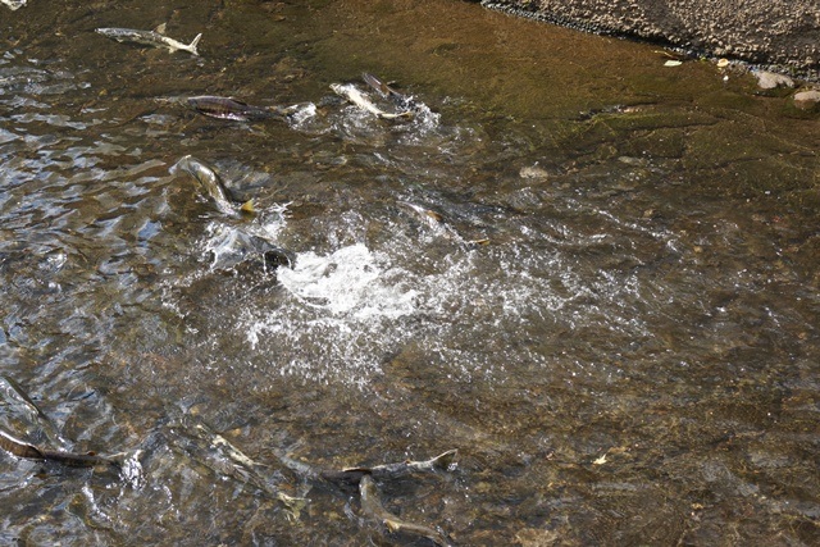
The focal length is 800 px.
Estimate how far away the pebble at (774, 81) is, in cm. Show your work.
Opposite edges: (757, 80), (793, 81)
Real span ≈ 33.9 cm
Span in the image = √((793 − 757)² + (81 − 80)²) = 36 px
Depth = focal length × real span ÷ span in the image = 800 × 33.9 ÷ 36 = 753.3 cm
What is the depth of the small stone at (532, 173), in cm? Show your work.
Opposite edges: (519, 172), (549, 173)
Real span ≈ 23.8 cm
Span in the image = √((549 − 519)² + (173 − 172)²) = 30 px
Depth = focal length × real span ÷ span in the image = 800 × 23.8 ÷ 30 = 634.7 cm
